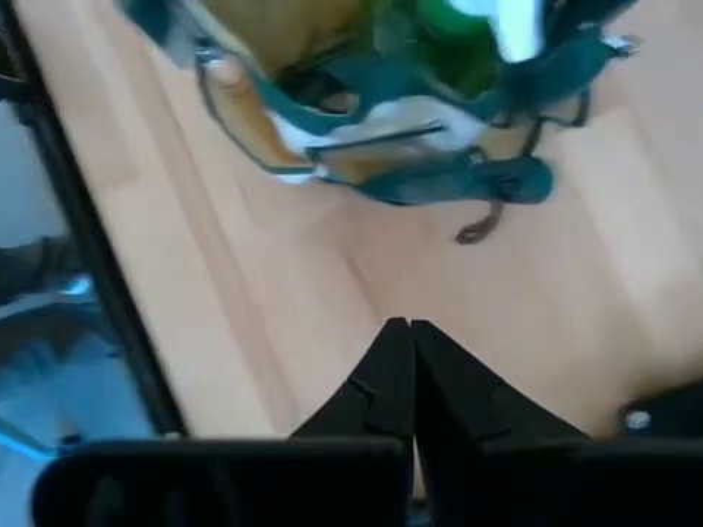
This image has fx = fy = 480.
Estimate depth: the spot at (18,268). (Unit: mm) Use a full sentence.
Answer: Looking through the camera, the spot at (18,268) is about 1117 millimetres away.
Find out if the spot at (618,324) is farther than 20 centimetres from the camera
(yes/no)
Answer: Yes
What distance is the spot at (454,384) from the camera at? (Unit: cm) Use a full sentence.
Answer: The distance from the camera to the spot at (454,384) is 7.3 centimetres.
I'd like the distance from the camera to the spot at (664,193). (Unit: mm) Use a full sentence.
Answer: The estimated depth of the spot at (664,193) from the camera is 283 millimetres.
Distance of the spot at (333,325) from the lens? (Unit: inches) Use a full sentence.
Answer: The distance from the camera to the spot at (333,325) is 13.4 inches.
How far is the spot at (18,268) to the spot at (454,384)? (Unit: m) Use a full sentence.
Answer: The spot at (18,268) and the spot at (454,384) sit about 1.304 metres from each other.
